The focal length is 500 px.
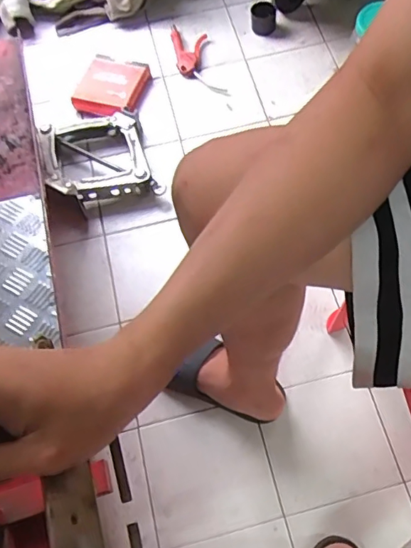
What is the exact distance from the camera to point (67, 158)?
43.17 inches

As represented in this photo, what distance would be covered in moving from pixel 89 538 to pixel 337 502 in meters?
0.588

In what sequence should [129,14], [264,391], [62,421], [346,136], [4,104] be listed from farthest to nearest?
[129,14]
[4,104]
[264,391]
[346,136]
[62,421]

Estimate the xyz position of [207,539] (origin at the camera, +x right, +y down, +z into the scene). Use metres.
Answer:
(0.004, 0.407, 0.724)

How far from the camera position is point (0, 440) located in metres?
0.261

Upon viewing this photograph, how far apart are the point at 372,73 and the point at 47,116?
3.286 feet

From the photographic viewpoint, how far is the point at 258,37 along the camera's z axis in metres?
1.217

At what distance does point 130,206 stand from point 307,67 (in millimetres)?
537

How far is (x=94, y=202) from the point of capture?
102.4 cm

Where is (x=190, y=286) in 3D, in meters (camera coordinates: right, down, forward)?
(-0.008, 0.008, 0.302)

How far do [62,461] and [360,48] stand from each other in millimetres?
298

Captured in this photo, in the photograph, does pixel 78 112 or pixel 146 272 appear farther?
pixel 78 112

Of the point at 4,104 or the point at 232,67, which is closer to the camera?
the point at 4,104

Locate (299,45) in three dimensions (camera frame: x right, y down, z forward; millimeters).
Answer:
(224, -524, 1209)

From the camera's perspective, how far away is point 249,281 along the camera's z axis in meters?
0.315

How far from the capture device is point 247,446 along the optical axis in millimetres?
784

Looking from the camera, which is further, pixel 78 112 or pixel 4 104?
pixel 78 112

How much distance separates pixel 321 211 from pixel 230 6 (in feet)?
3.746

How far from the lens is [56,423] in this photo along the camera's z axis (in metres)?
0.254

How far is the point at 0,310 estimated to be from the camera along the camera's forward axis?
74.5 cm

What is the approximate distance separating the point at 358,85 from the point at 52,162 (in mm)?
843

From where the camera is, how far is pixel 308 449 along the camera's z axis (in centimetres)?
78.0

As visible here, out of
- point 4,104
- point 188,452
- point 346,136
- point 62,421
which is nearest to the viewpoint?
point 62,421
